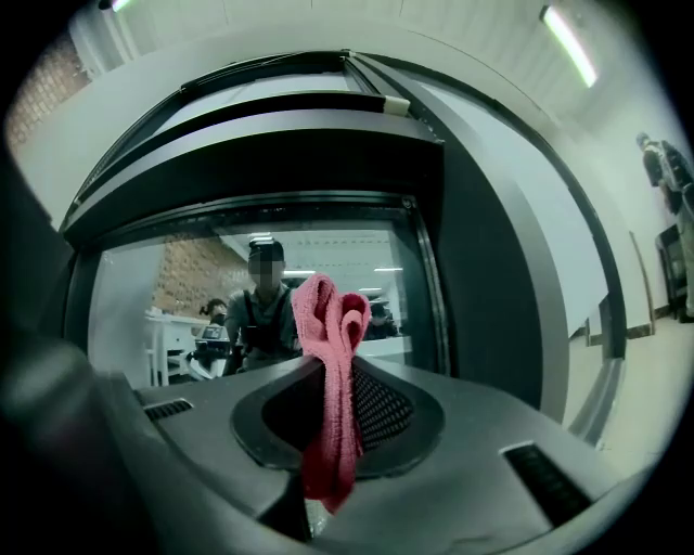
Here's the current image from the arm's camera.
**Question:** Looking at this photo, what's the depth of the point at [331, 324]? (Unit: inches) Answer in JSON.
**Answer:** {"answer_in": 4.1}

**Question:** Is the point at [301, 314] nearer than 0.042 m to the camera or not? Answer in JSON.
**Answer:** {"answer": false}

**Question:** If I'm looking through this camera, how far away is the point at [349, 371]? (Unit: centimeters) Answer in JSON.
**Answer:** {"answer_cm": 9.5}

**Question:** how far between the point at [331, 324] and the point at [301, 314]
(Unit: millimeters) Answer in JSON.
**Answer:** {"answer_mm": 20}

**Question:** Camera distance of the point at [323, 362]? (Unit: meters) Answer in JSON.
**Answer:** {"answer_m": 0.094}

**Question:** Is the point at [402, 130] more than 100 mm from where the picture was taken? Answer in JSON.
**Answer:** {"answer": true}

